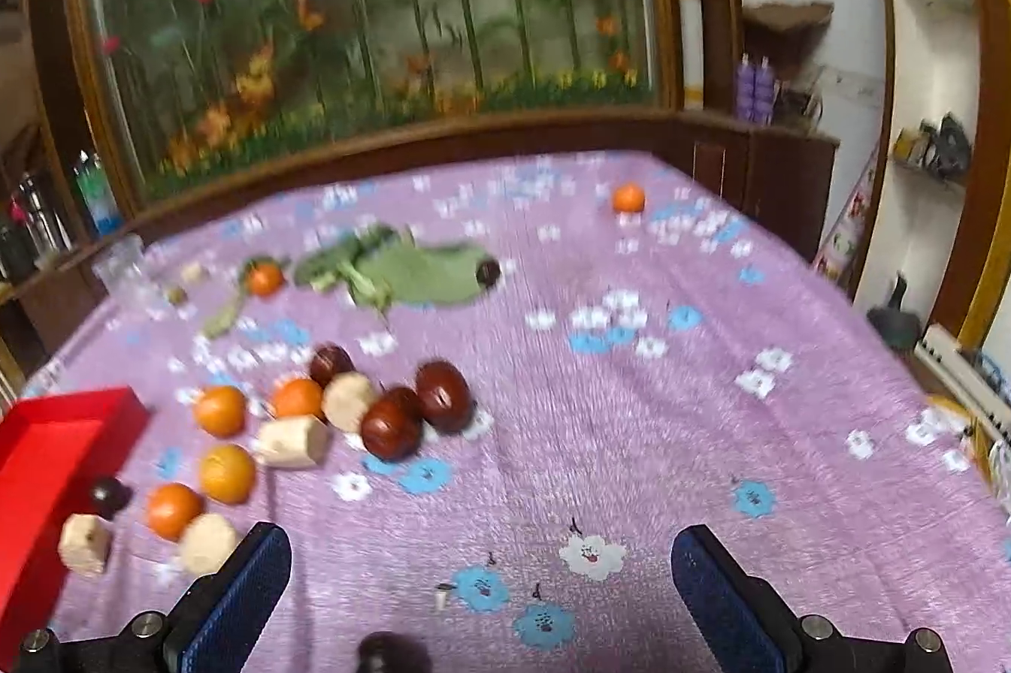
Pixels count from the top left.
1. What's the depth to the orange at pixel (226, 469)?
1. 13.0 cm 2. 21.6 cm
2
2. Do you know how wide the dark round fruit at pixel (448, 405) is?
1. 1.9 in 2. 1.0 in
2
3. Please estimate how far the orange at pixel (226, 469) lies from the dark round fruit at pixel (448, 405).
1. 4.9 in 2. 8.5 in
1
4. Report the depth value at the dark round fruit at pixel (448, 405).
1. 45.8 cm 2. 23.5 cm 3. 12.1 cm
2
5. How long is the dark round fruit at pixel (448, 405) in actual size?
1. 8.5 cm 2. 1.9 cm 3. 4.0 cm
3
